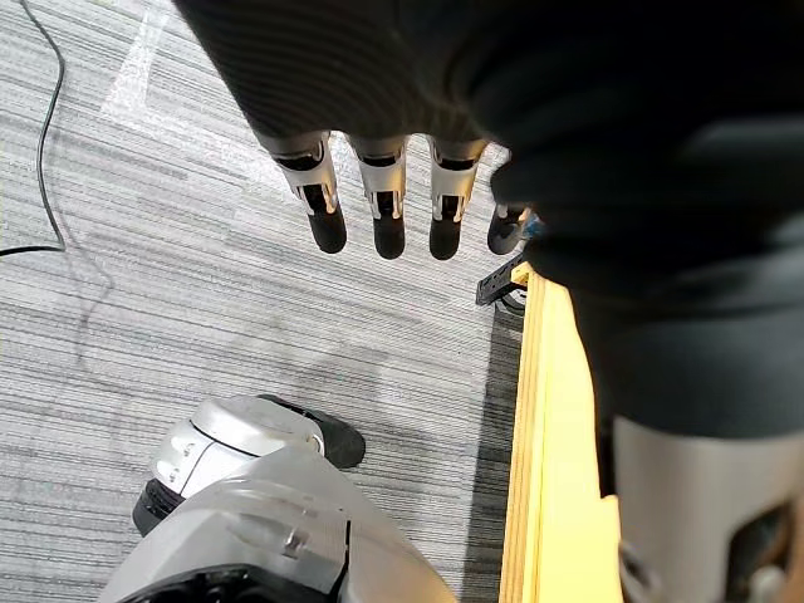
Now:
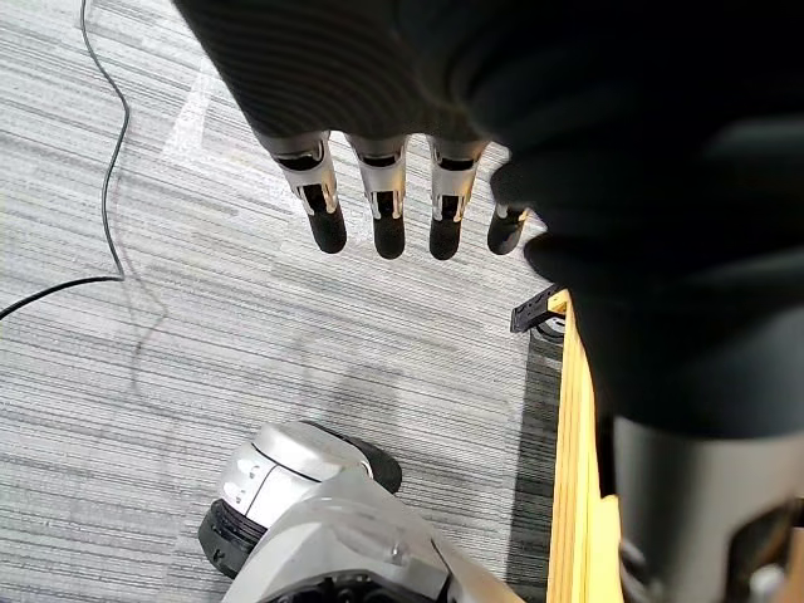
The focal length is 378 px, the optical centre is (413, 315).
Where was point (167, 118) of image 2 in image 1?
[107, 73]
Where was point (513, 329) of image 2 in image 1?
[478, 302]
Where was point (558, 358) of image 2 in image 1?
[519, 330]
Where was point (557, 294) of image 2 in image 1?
[520, 265]
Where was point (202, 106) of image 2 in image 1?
[146, 60]
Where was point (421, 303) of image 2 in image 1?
[386, 275]
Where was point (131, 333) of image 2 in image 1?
[72, 305]
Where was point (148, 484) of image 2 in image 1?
[98, 462]
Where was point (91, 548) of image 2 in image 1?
[37, 528]
